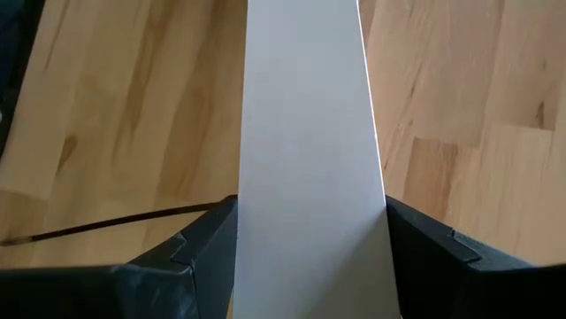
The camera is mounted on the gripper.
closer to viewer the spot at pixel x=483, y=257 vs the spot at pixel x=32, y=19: The spot at pixel x=483, y=257
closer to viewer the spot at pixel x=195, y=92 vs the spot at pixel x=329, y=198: The spot at pixel x=329, y=198
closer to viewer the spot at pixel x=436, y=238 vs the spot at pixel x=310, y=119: The spot at pixel x=436, y=238
